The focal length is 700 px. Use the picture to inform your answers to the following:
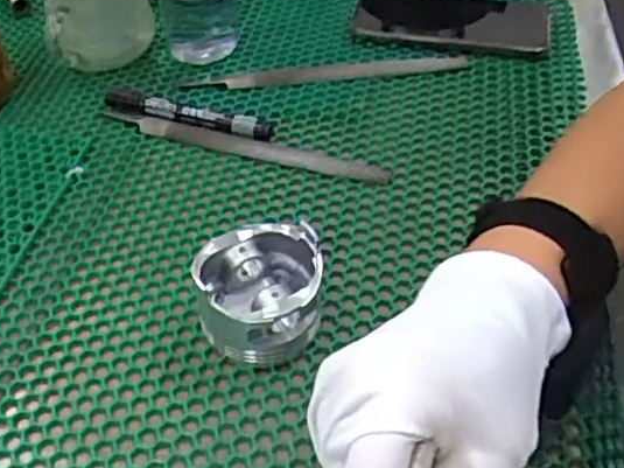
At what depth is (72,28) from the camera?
0.563m

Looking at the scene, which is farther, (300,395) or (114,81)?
(114,81)

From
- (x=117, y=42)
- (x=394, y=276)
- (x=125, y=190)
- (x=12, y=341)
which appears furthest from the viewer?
(x=117, y=42)

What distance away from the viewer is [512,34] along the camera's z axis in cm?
76.5

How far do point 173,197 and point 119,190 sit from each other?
0.138 ft

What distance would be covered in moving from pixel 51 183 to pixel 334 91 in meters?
0.240

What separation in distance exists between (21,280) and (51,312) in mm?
38

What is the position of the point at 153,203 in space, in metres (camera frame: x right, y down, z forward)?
(-0.115, -0.022, 0.498)

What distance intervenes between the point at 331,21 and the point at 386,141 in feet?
0.572

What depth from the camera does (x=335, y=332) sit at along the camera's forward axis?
0.426 metres

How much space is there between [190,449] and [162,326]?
0.086 meters

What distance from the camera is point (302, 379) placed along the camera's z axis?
0.401 meters

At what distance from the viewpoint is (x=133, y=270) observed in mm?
455

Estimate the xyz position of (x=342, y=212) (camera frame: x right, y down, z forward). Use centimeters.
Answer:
(2.0, -1.5, 49.4)

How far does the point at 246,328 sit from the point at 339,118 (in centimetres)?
24.5

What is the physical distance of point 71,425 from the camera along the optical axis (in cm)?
37.6

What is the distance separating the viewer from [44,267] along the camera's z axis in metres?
0.453

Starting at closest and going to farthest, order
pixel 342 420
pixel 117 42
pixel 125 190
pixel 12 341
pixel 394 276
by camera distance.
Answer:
pixel 342 420 < pixel 12 341 < pixel 394 276 < pixel 125 190 < pixel 117 42

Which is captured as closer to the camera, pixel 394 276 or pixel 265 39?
pixel 394 276

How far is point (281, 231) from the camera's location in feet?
1.379

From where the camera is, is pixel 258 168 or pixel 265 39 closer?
pixel 258 168

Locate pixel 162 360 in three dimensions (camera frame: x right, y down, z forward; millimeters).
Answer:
(-89, 75, 408)

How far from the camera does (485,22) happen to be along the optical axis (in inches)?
29.60
